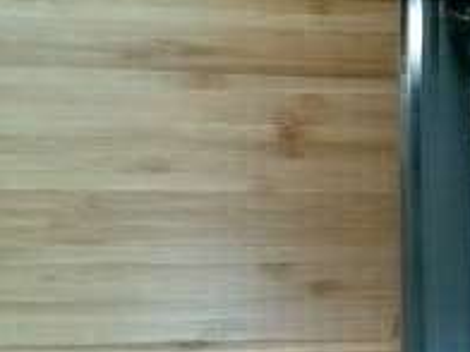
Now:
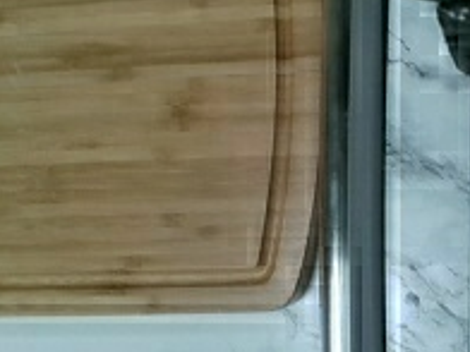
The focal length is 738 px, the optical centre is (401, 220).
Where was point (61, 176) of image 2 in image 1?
[108, 207]
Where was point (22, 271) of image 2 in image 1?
[31, 343]
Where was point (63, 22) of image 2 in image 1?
[129, 11]
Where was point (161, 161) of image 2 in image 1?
[262, 194]
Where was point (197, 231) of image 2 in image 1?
[310, 287]
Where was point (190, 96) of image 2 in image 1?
[305, 116]
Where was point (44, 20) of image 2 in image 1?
[100, 5]
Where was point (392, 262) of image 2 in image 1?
out of view
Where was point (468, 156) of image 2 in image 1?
out of view
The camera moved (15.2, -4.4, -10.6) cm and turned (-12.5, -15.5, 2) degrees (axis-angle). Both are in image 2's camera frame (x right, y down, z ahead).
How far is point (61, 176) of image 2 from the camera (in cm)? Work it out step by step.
Match in image 1: (108, 207)
Lens distortion: small
Without the rotation = (108, 207) rotated by (12.5, 15.5, -2) degrees = (315, 55)
Shift in x = 315 - 61 = 254 px
Pixels from centre = 315 - 401 = -86 px
Depth = (focal length * move right - pixels from centre * move ahead) / shift = (738 * 15.2 - (-86) * (-10.6)) / 254 = (11217.6 - 911.6) / 254 = 10306 / 254 = 40.6 cm
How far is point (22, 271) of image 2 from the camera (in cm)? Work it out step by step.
Match in image 1: (31, 343)
Lens distortion: small
Without the rotation = (31, 343) rotated by (12.5, 15.5, -2) degrees = (261, 185)
Shift in x = 261 - 22 = 239 px
Pixels from centre = 261 - 401 = -140 px
Depth = (focal length * move right - pixels from centre * move ahead) / shift = (738 * 15.2 - (-140) * (-10.6)) / 239 = (11217.6 - 1484) / 239 = 9733.6 / 239 = 40.7 cm
